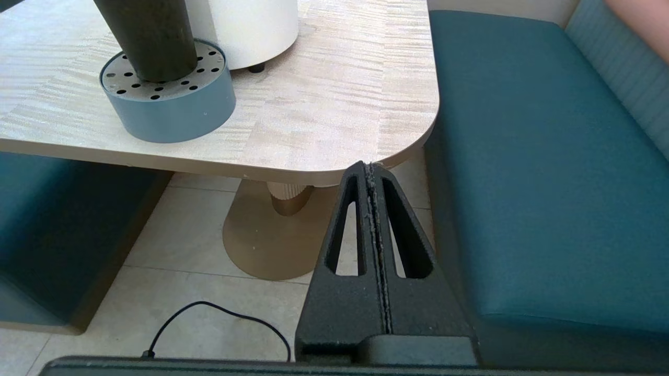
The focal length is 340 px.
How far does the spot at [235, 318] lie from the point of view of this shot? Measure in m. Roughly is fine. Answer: 0.97
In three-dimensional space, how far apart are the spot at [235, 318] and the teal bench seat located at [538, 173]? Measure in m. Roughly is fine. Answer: 0.87
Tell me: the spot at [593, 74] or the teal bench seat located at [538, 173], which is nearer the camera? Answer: teal bench seat located at [538, 173]
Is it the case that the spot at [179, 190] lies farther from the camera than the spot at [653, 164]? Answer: Yes.
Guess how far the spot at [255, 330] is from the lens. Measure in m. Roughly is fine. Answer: 0.94
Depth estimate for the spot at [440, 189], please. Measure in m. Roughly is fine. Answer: 0.83
